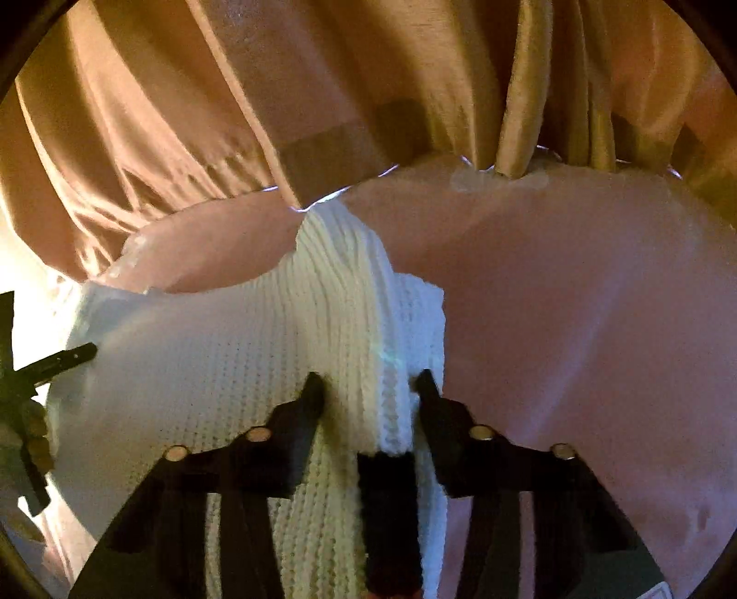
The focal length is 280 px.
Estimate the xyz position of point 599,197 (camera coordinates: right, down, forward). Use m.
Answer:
(0.222, -0.105, 0.195)

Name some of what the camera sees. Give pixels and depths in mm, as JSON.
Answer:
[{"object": "pink blanket", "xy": [576, 300], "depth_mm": 153}]

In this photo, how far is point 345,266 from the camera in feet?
0.482

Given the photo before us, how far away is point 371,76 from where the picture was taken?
0.208m

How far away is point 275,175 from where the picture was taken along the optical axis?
10.58 inches

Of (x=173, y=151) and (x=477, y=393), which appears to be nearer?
(x=477, y=393)

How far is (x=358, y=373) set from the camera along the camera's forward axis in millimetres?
109

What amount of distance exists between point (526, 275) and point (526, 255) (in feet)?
0.064

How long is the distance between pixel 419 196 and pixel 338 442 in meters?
0.224

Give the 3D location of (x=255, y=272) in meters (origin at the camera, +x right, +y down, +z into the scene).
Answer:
(-0.109, -0.031, 0.252)

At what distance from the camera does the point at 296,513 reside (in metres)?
0.094

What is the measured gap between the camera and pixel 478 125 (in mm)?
218

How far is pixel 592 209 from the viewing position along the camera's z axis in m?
0.190

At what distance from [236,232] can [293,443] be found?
0.975ft

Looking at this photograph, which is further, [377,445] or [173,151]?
[173,151]

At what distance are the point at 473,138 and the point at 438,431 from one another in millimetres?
269

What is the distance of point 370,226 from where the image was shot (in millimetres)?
245

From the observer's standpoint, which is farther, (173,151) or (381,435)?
(173,151)
